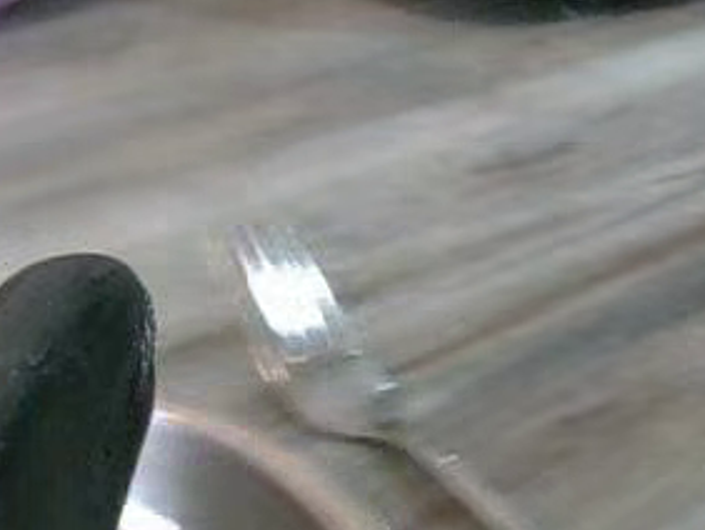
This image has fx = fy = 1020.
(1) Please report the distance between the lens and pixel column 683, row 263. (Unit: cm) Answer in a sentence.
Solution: Looking through the camera, pixel column 683, row 263 is about 29.9 centimetres away.
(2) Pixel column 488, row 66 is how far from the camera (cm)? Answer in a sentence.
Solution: The estimated depth of pixel column 488, row 66 from the camera is 45.4 centimetres.
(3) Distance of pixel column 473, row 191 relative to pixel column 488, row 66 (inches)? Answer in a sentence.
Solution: Measured in 3D, the distance from pixel column 488, row 66 to pixel column 473, row 191 is 5.0 inches.
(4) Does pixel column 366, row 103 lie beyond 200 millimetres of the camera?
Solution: Yes
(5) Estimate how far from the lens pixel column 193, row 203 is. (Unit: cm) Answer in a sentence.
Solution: From the viewpoint of this photo, pixel column 193, row 203 is 34.1 centimetres away.
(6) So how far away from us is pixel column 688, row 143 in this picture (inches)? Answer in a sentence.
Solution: Pixel column 688, row 143 lies at roughly 14.7 inches from the camera.
